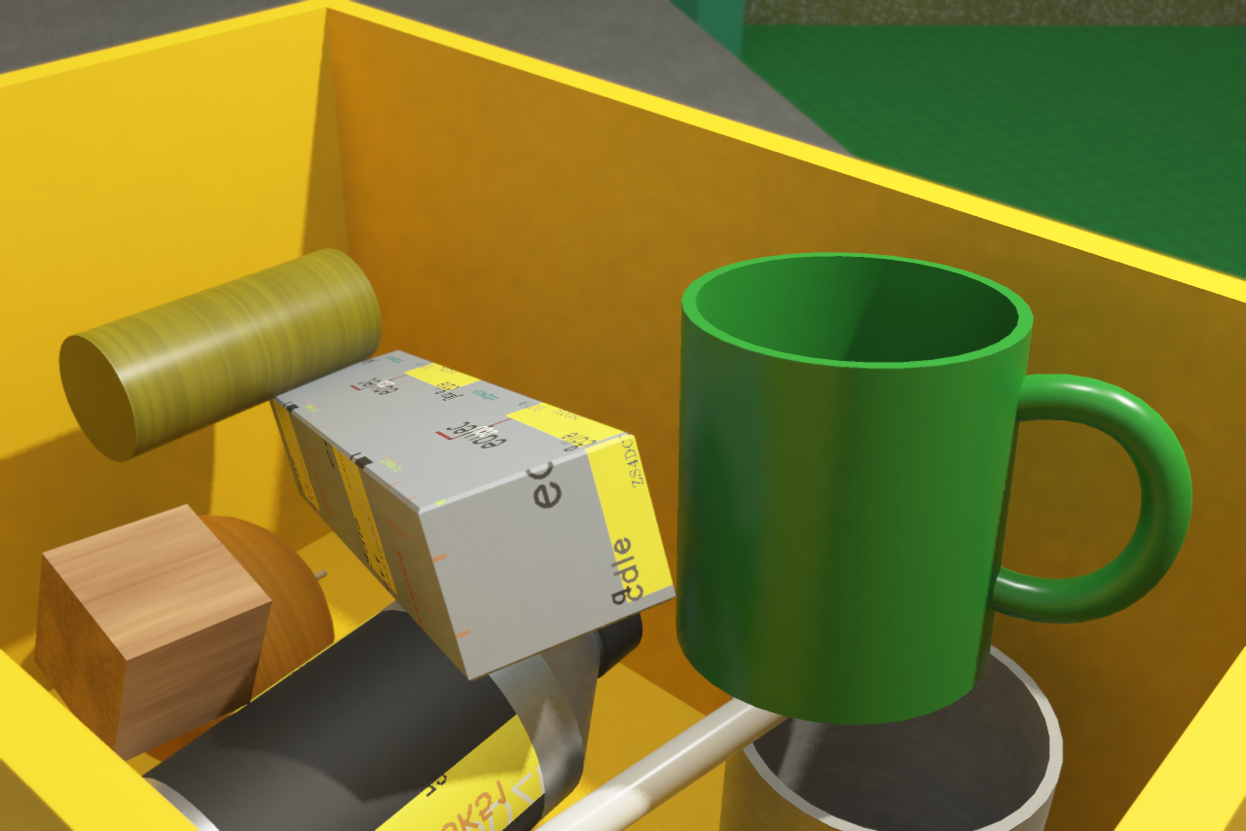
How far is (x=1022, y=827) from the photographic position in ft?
1.032

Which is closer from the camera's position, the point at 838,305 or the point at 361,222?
the point at 838,305

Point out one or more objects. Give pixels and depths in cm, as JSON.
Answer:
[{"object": "cube", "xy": [149, 630], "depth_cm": 26.6}, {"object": "cylinder", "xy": [217, 352], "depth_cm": 39.4}]

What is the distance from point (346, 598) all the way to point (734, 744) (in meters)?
0.255

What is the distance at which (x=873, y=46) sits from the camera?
3.279 meters

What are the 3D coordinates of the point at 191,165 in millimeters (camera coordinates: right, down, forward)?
(-144, -84, 455)

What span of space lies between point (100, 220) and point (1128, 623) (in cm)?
33.2

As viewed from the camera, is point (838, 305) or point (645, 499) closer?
point (645, 499)

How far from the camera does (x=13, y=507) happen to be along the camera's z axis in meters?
0.451

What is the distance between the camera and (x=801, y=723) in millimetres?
389

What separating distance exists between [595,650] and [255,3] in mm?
1051

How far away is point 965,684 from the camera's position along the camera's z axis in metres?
0.304

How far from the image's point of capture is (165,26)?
3.843 ft

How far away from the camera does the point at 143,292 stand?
0.459 meters

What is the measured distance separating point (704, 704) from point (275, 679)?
0.500ft

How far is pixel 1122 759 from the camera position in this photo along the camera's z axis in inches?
14.69

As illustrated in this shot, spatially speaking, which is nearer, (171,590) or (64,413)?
(171,590)

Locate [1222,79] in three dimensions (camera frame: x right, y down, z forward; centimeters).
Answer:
(138.3, -77.6, 313.7)
